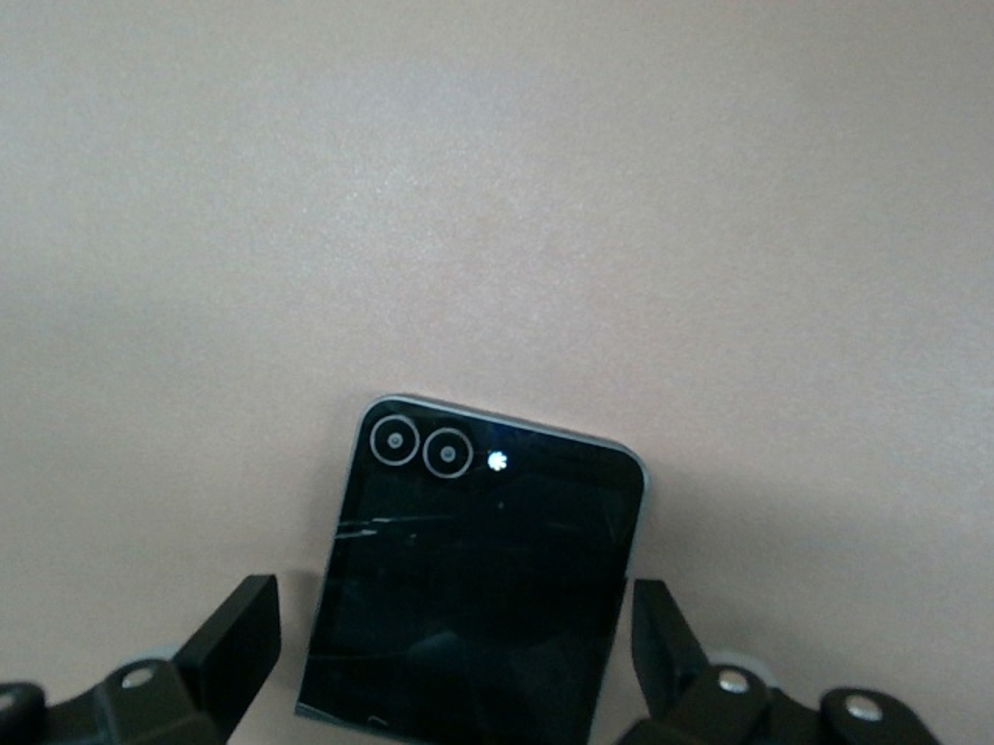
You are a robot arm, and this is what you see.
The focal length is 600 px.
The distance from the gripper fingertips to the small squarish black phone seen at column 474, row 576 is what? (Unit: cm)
1.4 centimetres
